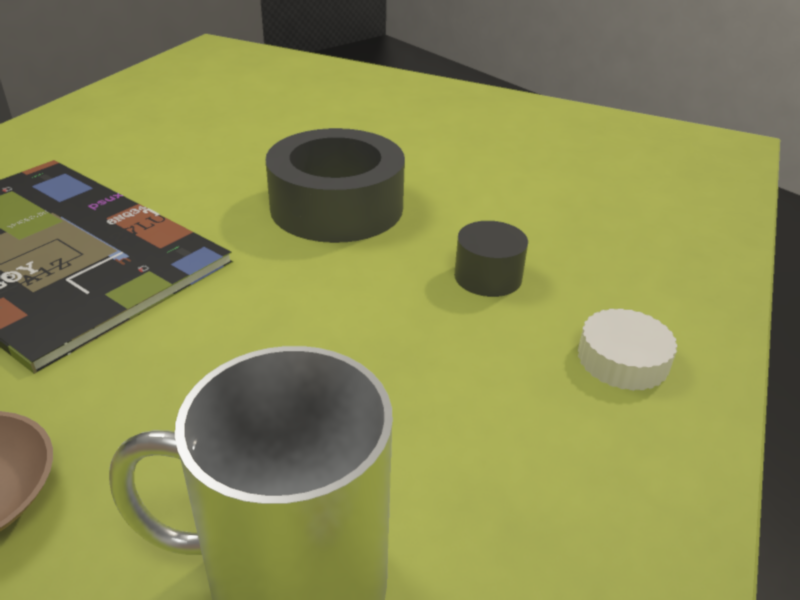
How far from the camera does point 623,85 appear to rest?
290.8cm

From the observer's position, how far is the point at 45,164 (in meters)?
0.658

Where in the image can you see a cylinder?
[490, 258]

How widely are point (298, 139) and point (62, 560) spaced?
1.278 feet

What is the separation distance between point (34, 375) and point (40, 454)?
0.280 feet

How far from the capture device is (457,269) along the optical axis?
53.9 cm

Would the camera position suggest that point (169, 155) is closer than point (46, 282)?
No

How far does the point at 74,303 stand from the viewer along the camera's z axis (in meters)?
0.495

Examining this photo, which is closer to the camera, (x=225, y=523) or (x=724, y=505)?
(x=225, y=523)

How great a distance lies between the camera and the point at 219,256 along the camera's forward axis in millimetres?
547

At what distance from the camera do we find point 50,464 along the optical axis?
370 millimetres

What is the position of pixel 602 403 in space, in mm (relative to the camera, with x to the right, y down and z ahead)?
(125, 64, 447)

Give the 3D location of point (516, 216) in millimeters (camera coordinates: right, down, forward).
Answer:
(101, -72, 627)

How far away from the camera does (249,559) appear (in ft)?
0.874

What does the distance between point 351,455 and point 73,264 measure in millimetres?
309

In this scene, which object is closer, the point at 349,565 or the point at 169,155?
the point at 349,565

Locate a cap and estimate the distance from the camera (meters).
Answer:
[627,349], 0.458 meters

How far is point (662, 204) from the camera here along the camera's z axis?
65.2 cm

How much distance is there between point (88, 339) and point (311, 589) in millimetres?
277
